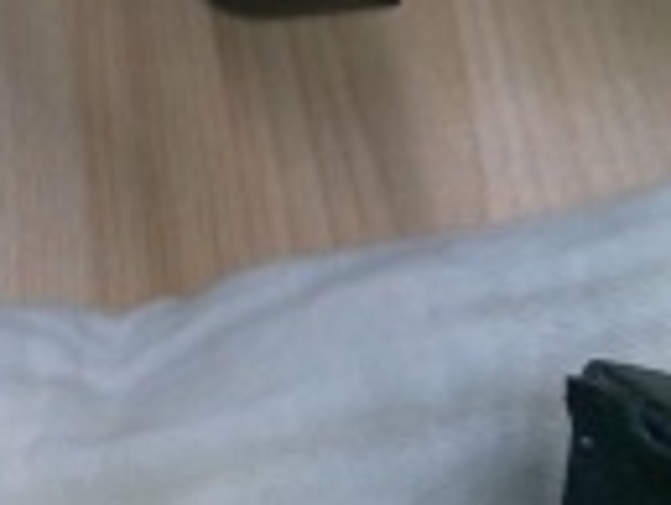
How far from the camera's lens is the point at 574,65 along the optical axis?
5.75 inches

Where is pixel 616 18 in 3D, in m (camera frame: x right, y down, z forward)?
(0.033, -0.028, 0.151)

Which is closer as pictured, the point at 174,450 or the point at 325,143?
the point at 174,450

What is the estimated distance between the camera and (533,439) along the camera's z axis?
96 millimetres

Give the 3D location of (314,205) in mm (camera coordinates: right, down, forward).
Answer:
(-3, -5, 130)

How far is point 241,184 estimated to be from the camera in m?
0.130

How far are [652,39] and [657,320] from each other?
57 millimetres

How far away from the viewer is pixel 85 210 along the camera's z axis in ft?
0.410

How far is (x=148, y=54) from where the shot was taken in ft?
0.452

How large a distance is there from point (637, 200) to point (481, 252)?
18 mm

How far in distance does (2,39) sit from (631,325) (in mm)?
80

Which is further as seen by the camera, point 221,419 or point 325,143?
point 325,143

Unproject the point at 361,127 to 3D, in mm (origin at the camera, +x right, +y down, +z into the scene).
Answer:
(2, -14, 137)

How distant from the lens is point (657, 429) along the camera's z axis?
0.269ft

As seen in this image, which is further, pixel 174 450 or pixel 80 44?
pixel 80 44

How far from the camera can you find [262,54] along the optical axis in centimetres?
14.0

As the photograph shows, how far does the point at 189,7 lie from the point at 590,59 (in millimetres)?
48

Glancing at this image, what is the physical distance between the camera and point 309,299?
113mm

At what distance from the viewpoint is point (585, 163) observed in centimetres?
13.8

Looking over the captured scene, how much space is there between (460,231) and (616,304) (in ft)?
0.070

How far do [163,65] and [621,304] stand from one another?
0.200 ft
